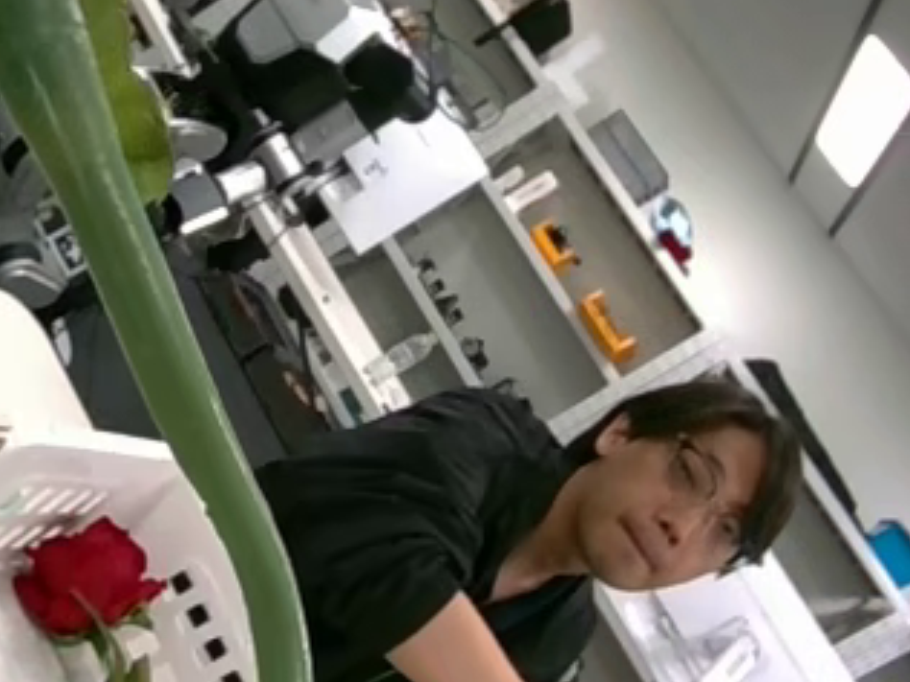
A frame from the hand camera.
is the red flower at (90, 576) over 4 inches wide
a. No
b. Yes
a
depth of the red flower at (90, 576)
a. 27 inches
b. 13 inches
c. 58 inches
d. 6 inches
a
